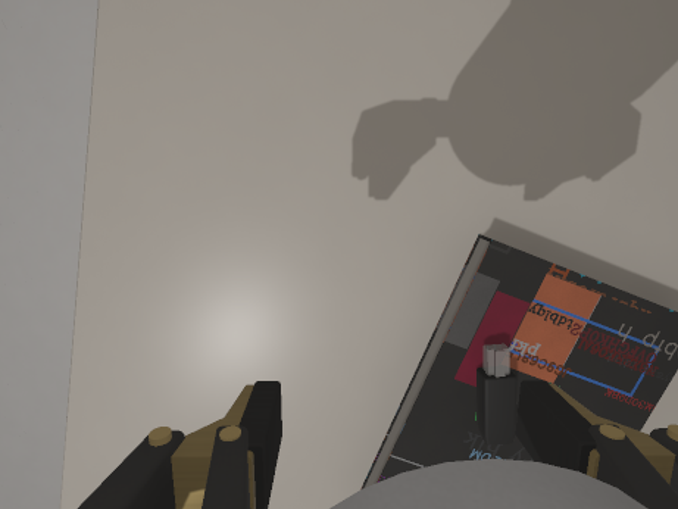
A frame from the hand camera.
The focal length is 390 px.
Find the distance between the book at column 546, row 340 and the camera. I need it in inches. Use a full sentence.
Along the camera's viewing axis, the book at column 546, row 340 is 8.6 inches out.
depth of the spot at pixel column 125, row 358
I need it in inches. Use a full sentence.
The spot at pixel column 125, row 358 sits 9.5 inches from the camera.
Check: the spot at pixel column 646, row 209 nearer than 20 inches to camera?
yes
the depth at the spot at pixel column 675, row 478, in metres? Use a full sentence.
The range from the camera to the spot at pixel column 675, row 478 is 0.082 metres.
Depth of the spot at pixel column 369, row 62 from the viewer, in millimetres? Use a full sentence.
From where the picture was taken, the spot at pixel column 369, row 62 is about 210 millimetres away.
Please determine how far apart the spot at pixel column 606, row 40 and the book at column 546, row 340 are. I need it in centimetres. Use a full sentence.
The straight-line distance between the spot at pixel column 606, row 40 and the book at column 546, row 340 is 16.3 centimetres.
